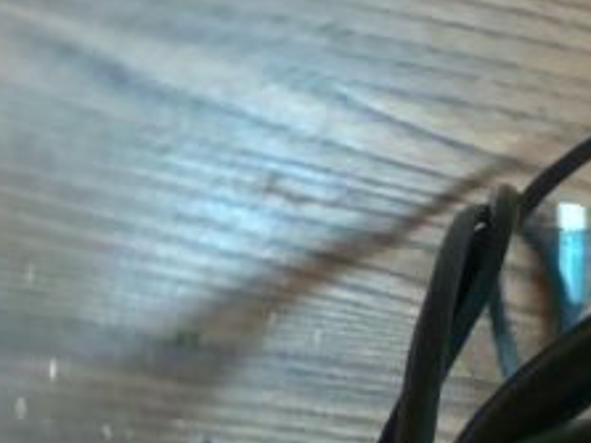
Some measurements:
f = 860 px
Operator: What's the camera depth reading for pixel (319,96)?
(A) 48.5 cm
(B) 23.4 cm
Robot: (B)
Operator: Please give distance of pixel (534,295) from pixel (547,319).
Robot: 0.8 cm.
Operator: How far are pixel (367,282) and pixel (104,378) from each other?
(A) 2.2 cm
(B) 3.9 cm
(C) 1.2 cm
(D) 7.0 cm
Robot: (D)
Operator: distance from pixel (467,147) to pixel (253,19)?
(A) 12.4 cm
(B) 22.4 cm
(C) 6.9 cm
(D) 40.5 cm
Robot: (C)
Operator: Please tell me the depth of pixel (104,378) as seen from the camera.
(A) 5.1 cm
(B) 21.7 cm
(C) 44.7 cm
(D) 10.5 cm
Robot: (B)
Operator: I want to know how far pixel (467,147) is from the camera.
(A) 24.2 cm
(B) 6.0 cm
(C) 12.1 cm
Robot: (A)
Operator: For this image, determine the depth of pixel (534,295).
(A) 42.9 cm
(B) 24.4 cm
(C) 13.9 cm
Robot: (B)
